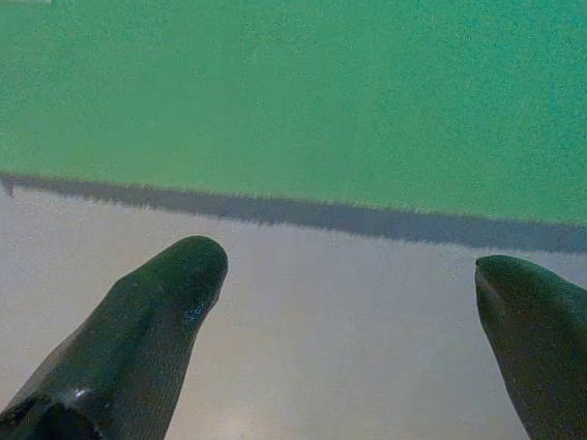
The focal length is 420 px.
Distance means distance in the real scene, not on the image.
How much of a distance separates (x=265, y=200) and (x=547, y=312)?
175 millimetres

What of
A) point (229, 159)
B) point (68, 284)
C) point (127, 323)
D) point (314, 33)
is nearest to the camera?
point (127, 323)

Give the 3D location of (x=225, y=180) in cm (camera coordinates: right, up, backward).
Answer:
(-3.6, 2.1, -22.4)

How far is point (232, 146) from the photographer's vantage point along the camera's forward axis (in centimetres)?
20.8

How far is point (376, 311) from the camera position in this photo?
12.06 inches

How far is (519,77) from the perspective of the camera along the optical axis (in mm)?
180

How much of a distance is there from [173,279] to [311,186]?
15.0cm

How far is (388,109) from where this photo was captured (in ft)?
0.628

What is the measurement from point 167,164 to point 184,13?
2.96 inches

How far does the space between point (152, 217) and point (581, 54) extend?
0.740 ft

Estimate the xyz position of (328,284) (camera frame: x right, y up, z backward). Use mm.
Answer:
(24, -44, -287)

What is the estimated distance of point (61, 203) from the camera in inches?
9.38

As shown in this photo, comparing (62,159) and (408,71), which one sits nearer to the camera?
(408,71)

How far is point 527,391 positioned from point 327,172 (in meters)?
0.153

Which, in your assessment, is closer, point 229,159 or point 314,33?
point 314,33

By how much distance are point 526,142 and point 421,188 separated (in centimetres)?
5.4

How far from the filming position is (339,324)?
0.319 metres

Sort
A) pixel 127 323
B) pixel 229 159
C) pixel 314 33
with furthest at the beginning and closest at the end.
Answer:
1. pixel 229 159
2. pixel 314 33
3. pixel 127 323

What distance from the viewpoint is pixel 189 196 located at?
234 millimetres

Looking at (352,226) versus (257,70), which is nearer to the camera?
(257,70)

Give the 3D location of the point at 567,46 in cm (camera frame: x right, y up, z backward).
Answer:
(11.4, 7.2, -17.1)

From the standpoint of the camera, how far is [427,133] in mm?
199

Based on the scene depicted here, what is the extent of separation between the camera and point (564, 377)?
6.7cm
